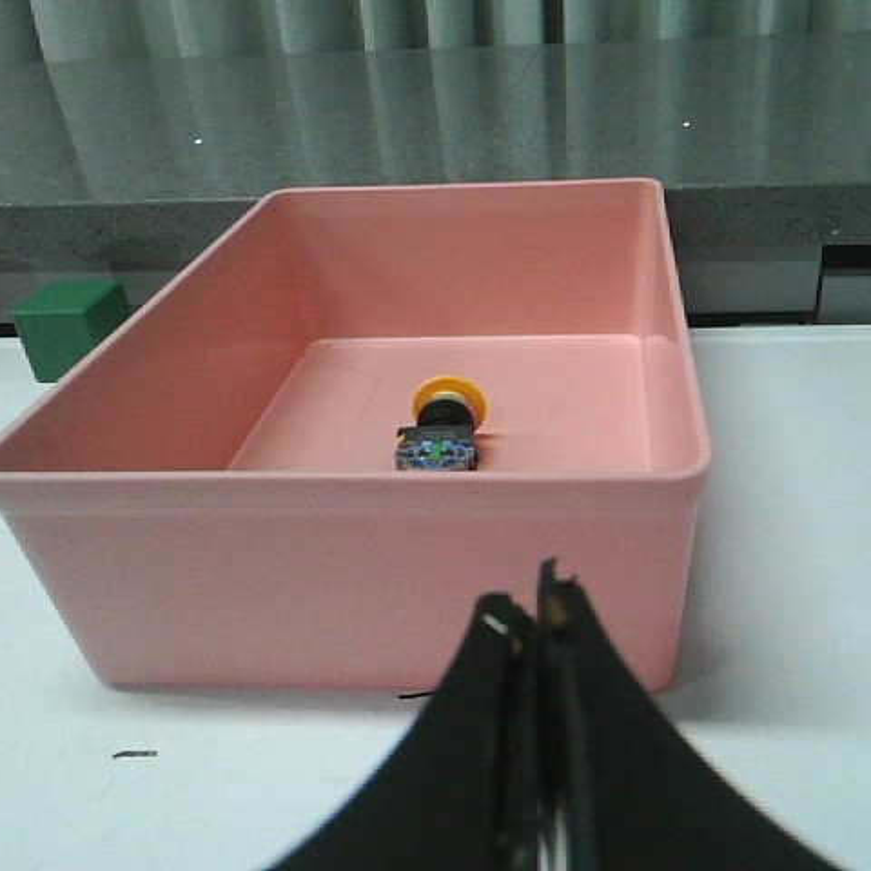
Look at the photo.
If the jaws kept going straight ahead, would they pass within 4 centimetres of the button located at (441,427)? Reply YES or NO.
NO.
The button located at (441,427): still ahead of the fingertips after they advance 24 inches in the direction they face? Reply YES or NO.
NO.
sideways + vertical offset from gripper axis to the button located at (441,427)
4.2 centimetres left and 8.7 centimetres down.
